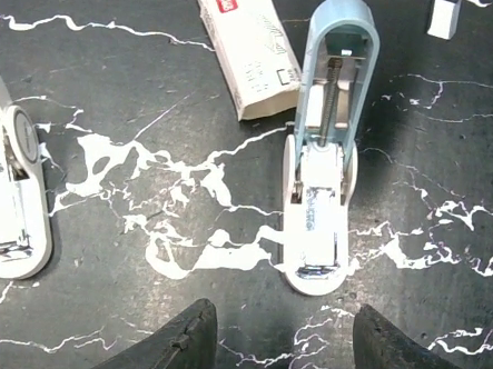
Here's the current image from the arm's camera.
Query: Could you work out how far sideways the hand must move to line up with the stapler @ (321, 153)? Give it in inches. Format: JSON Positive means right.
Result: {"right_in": 0.6}
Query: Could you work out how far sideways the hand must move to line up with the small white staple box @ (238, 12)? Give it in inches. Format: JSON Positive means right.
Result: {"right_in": -0.8}
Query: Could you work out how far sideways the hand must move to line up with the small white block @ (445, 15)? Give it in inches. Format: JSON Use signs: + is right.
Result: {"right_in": 3.1}
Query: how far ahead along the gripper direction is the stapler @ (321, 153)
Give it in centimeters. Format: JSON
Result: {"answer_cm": 7.5}
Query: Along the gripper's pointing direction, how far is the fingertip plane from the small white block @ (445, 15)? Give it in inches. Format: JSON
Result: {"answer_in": 6.3}
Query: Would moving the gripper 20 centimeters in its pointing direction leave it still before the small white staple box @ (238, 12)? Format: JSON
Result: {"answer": false}
